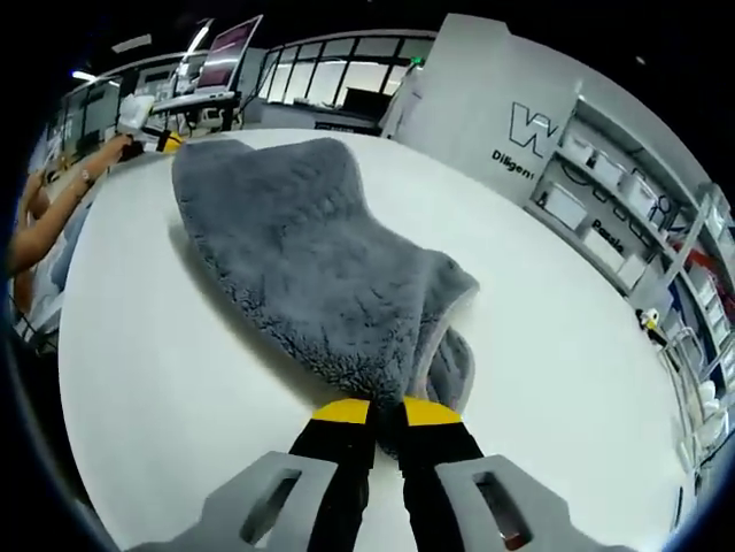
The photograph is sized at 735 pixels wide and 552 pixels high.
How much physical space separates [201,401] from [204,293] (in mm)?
80

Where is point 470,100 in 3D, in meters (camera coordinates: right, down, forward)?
(0.971, -2.028, 1.944)

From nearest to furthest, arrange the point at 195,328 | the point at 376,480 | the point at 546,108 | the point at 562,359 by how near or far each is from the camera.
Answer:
1. the point at 376,480
2. the point at 195,328
3. the point at 562,359
4. the point at 546,108

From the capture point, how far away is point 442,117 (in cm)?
218.4

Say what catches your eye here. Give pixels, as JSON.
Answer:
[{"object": "table", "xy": [161, 390]}, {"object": "towel", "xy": [287, 265]}]

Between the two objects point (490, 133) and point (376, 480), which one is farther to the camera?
point (490, 133)

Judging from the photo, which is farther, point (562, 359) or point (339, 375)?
point (562, 359)

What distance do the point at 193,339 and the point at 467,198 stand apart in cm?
62.7

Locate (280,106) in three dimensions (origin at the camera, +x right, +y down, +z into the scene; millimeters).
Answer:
(-1141, -2049, 2026)

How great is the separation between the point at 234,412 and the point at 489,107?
2944 millimetres

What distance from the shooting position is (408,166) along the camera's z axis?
637mm

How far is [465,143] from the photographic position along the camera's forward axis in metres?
2.23

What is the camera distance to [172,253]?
15.2 cm

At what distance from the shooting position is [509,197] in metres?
2.22

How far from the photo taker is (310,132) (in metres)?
0.70

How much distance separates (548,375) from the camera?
0.18 m

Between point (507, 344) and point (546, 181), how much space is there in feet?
8.35

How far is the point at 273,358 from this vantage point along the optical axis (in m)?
0.13
